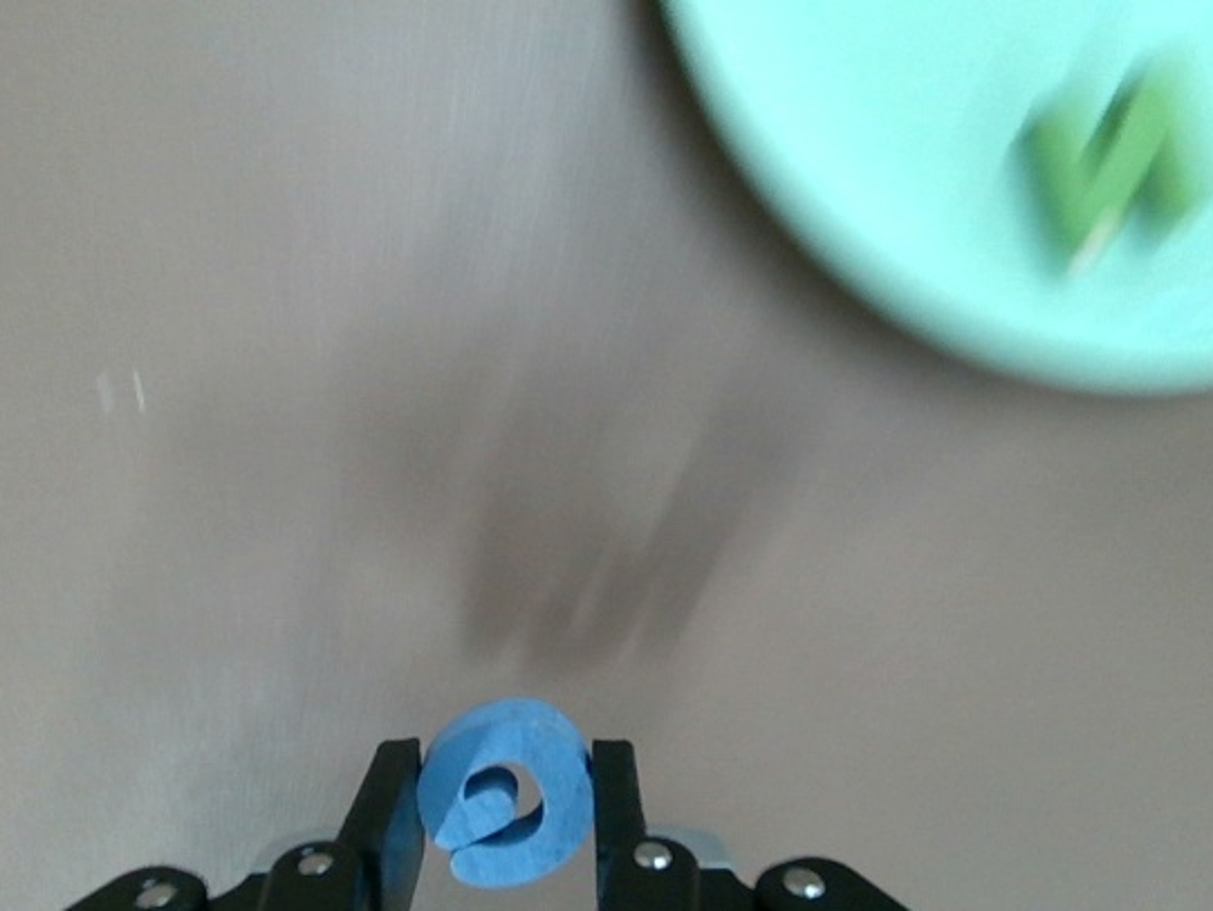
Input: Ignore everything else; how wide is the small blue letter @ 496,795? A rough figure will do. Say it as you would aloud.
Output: Three centimetres
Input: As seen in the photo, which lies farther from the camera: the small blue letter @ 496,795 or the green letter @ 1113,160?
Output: The green letter
